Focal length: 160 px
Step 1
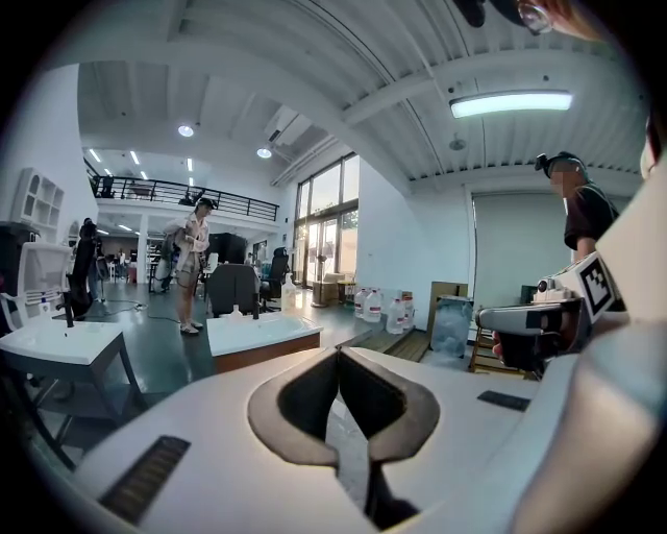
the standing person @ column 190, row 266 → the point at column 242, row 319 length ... 1.19 m
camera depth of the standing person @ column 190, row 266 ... 1.39 m
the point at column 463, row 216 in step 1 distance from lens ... 2.15 m
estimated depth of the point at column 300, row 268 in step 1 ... 5.66 m
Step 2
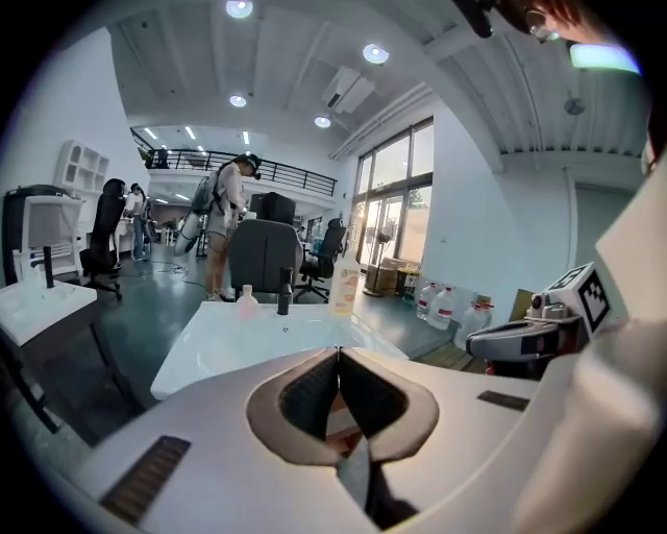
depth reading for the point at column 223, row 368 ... 0.27 m
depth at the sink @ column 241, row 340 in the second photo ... 0.38 m
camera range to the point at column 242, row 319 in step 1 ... 0.88 m
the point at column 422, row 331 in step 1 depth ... 2.50 m
